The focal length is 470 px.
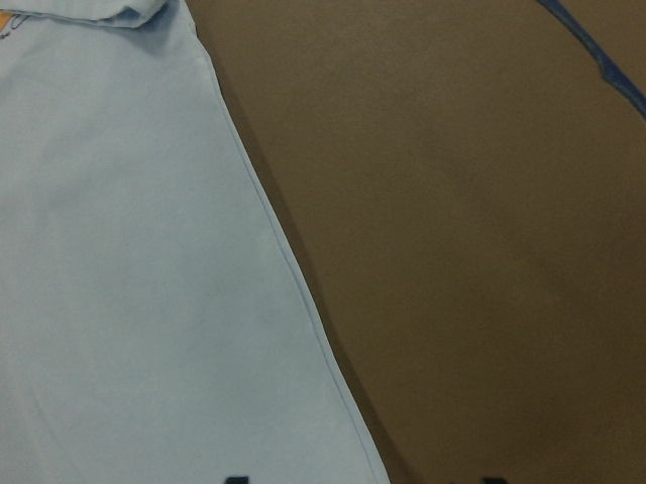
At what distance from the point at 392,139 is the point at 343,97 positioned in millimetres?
42

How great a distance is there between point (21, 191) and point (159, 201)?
0.386ft

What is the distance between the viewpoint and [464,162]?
0.256 metres

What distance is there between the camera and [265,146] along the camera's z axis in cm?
29.2

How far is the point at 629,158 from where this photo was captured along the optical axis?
23.4cm

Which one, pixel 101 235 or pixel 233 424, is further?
pixel 101 235

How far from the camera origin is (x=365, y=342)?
0.821 feet

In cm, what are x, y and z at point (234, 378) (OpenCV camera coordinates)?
(-5.1, 7.8, 26.5)

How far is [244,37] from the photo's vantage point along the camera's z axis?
31.4cm

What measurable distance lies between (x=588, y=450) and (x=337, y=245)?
0.513 feet

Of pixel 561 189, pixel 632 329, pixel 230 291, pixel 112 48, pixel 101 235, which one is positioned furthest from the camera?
pixel 112 48

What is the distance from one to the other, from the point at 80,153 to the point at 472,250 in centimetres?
27.2

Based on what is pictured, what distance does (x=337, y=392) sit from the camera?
248 mm

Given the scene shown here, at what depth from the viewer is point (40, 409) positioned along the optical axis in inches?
11.59

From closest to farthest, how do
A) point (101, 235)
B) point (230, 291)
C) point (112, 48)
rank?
point (230, 291) → point (101, 235) → point (112, 48)

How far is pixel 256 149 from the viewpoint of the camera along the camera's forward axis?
293 mm

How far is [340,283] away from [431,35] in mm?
157

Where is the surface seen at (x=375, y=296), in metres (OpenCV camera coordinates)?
(0.028, 0.031, 0.254)

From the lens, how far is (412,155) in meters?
0.265

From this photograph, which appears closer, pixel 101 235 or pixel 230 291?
pixel 230 291

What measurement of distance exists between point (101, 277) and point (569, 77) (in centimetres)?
30.3

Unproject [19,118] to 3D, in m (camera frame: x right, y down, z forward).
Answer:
(-0.231, -0.093, 0.353)
